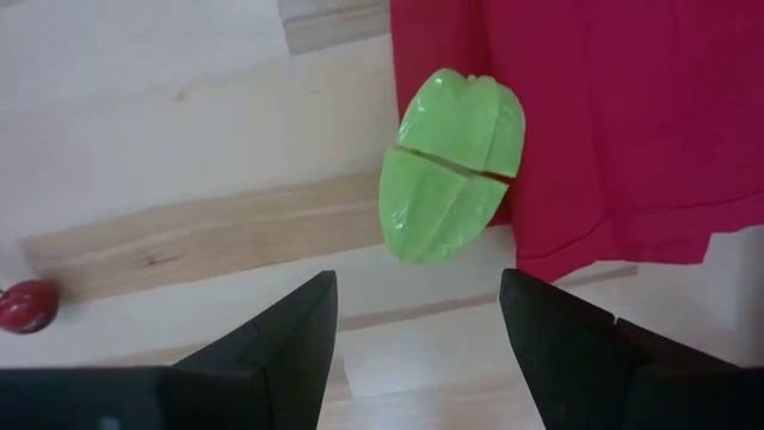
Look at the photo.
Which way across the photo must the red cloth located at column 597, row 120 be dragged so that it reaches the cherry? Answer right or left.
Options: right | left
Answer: left
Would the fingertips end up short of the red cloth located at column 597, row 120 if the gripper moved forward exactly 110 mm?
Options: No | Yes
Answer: No
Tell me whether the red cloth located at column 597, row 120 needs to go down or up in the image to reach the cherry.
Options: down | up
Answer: down
